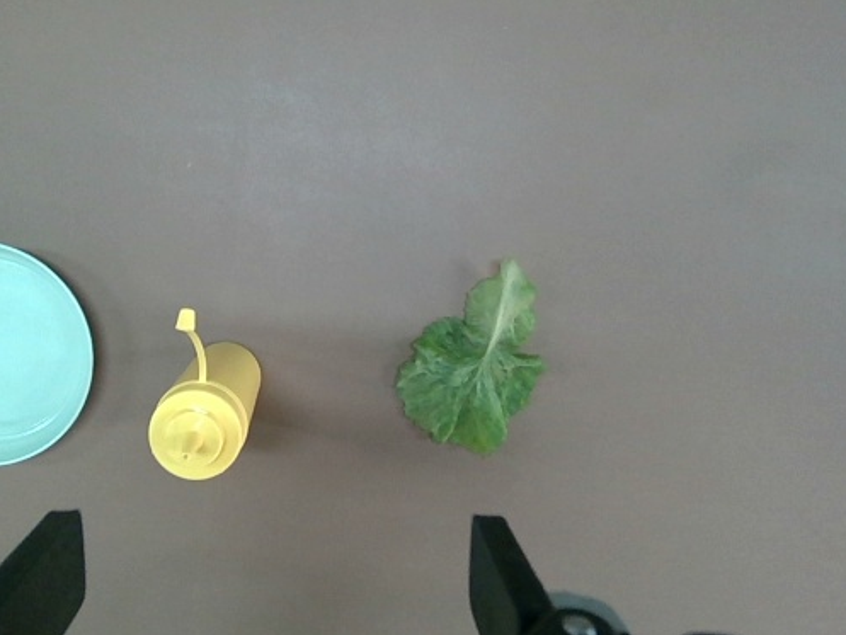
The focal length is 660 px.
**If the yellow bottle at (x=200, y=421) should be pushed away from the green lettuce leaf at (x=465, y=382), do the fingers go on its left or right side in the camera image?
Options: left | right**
right

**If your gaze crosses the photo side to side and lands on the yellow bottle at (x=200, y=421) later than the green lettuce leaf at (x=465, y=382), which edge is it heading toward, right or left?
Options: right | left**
left

